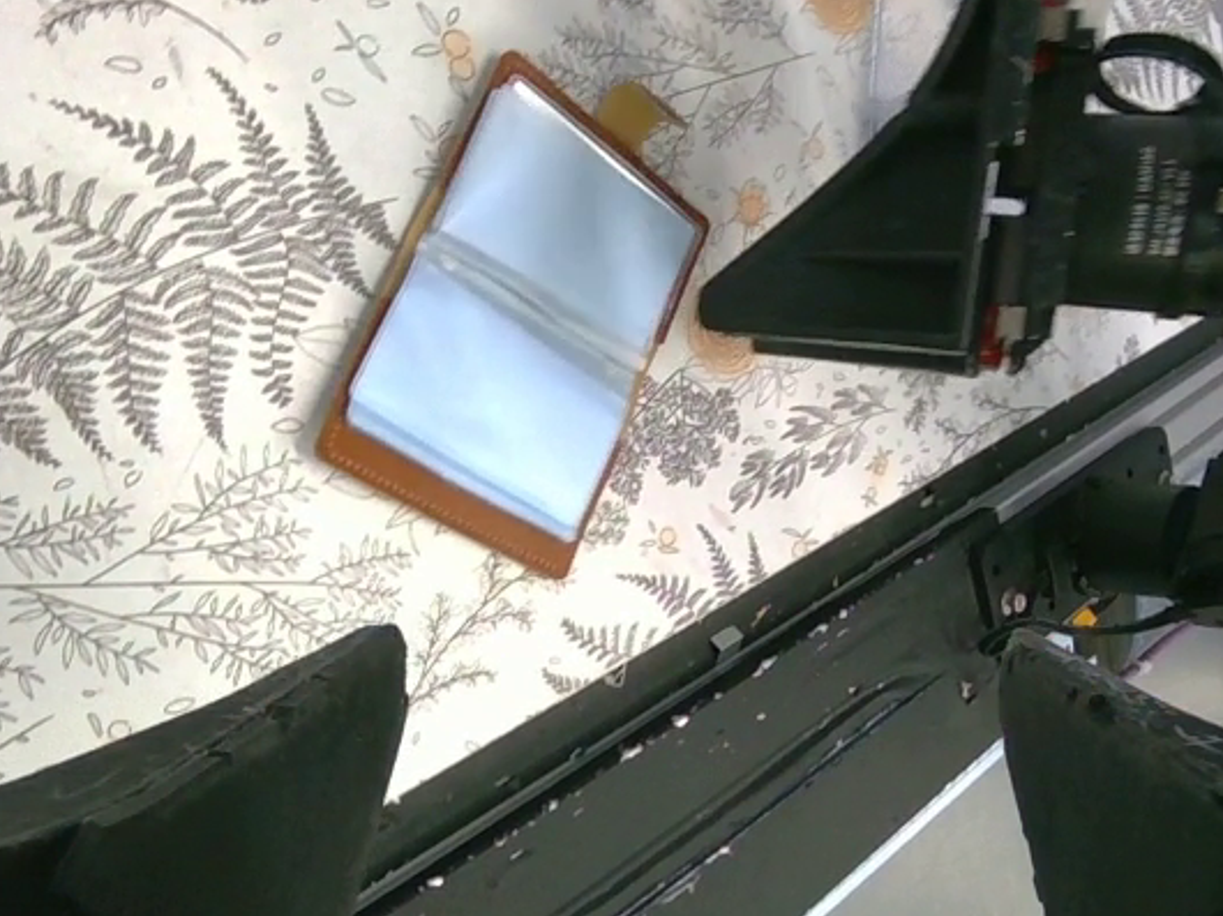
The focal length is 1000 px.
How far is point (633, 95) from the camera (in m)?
0.381
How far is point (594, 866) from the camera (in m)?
0.384
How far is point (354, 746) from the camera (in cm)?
12.6
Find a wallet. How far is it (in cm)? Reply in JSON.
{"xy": [476, 423], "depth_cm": 33.5}
